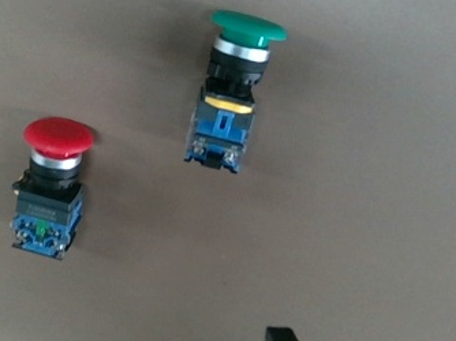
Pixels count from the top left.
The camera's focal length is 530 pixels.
Input: A cursor meant for the green cap at pixel (247, 30) was placed on the red button at pixel (56, 138) by mistake. Which direction, as seen in this photo, corrects it: right or left?
Output: Right
Input: Does nudging the red button at pixel (56, 138) on its right side, as the camera sees it, move it farther or closer, relative to the green cap at pixel (247, 30)?
Output: Farther
